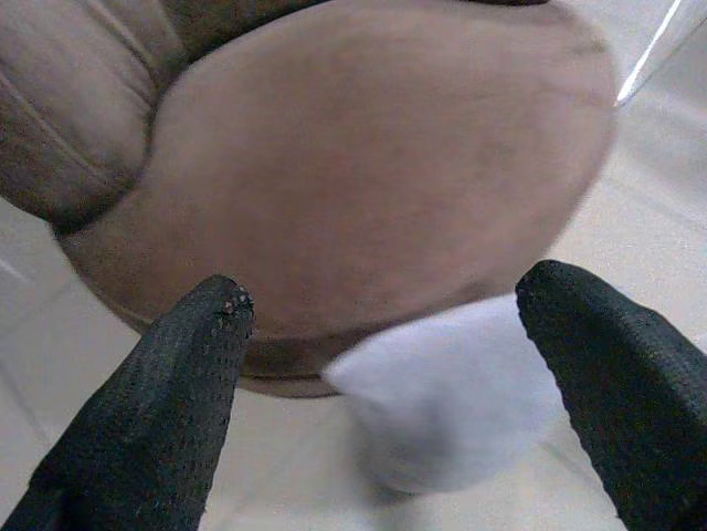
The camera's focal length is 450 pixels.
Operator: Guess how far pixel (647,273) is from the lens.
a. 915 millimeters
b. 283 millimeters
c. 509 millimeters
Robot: a. 915 millimeters
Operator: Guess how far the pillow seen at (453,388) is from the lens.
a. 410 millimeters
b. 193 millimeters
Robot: a. 410 millimeters
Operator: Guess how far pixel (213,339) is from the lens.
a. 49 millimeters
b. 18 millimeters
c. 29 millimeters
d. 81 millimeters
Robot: d. 81 millimeters
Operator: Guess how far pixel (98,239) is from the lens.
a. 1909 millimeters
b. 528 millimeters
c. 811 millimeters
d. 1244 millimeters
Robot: b. 528 millimeters
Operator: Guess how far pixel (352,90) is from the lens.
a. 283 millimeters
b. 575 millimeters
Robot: b. 575 millimeters
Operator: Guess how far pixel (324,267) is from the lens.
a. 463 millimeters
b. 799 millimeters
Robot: a. 463 millimeters
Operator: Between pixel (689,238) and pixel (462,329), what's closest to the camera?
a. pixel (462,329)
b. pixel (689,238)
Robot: a. pixel (462,329)
